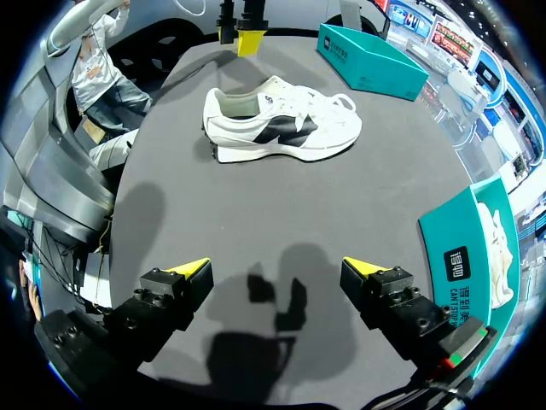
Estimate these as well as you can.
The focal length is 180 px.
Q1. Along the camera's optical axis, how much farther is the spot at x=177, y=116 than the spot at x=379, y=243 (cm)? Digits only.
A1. 11.9

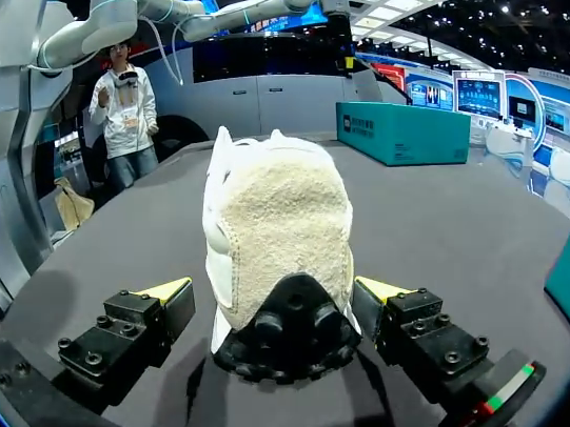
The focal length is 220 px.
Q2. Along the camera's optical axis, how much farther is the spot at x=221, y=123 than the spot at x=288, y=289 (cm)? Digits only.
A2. 228.8

